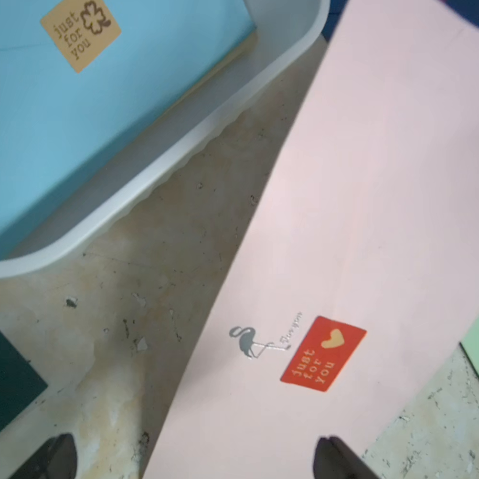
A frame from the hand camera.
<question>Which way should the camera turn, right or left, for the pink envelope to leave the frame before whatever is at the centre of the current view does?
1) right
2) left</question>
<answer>2)</answer>
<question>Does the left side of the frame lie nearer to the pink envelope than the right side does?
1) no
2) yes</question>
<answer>1)</answer>
